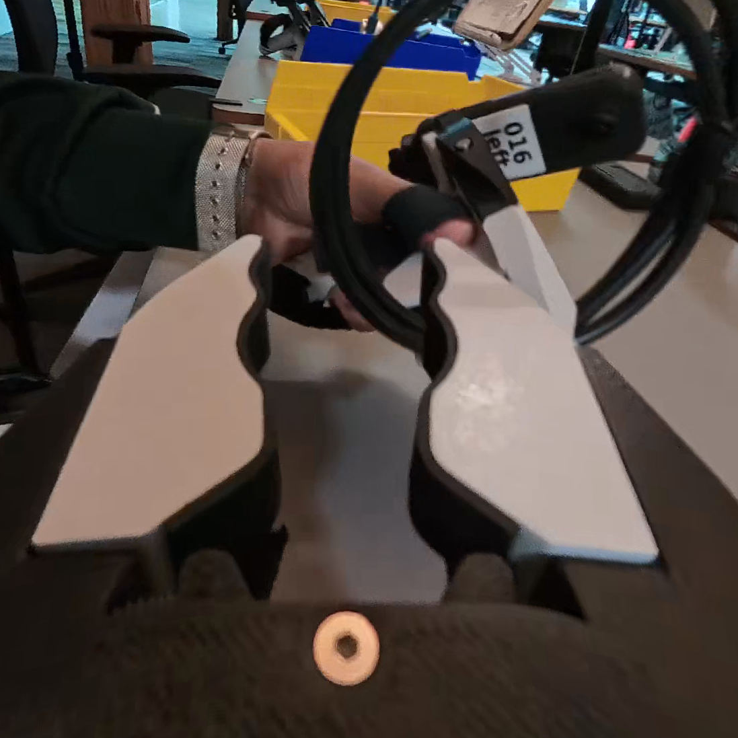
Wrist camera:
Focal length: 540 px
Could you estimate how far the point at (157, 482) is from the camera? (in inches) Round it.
3
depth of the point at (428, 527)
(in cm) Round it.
8
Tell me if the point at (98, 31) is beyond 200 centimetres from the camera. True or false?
false
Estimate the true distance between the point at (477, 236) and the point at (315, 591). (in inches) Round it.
6
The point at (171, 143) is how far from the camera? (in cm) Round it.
29
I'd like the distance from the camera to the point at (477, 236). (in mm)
195
